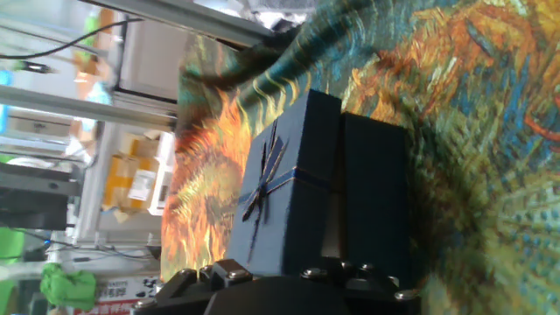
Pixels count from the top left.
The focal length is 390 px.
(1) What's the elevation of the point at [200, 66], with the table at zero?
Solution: It's 0.059 m up.
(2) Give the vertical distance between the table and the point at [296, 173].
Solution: Its height is 0.130 m.
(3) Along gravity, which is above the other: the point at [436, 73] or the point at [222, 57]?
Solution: It's the point at [222, 57].
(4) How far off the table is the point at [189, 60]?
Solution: Its height is 0.071 m.
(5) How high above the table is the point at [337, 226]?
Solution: It's 0.088 m up.
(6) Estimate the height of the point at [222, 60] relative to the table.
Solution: Its height is 0.054 m.
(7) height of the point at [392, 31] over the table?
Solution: Its height is 0.000 m.
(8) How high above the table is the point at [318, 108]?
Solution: Its height is 0.107 m.
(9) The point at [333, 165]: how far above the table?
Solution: It's 0.091 m up.
